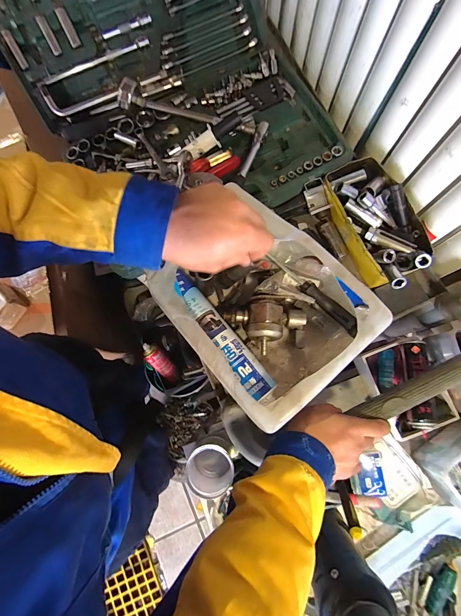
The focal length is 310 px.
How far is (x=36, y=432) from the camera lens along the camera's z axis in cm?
19.4

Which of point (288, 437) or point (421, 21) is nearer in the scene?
point (288, 437)

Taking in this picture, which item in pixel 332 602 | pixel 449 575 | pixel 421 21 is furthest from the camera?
pixel 449 575

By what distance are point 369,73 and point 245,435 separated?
0.711 m

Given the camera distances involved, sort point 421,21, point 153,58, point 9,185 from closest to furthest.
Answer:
point 9,185
point 421,21
point 153,58

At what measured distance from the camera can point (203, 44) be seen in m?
0.690

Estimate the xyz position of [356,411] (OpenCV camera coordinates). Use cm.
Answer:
(19.2, 15.8, 46.8)

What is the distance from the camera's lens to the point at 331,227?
623mm

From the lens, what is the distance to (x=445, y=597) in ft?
1.714

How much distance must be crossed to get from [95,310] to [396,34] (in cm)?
105.1

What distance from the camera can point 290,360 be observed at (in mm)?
429

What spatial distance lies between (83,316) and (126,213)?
85.0 centimetres

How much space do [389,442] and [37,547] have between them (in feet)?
1.896

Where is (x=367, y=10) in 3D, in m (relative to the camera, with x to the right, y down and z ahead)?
(0.245, -0.531, 0.548)

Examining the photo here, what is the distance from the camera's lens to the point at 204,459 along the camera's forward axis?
1.954ft

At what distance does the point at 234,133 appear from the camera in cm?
63.6

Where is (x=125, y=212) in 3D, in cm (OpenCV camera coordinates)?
(-9.4, -8.6, 27.6)

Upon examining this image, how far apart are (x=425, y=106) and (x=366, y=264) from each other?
0.913 feet

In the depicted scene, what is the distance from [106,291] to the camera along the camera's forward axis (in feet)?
3.766

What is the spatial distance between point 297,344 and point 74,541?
30.1 cm

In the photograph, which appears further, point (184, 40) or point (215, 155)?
point (184, 40)

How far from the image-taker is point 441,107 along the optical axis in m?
0.508

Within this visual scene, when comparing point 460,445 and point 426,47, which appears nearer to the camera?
point 426,47
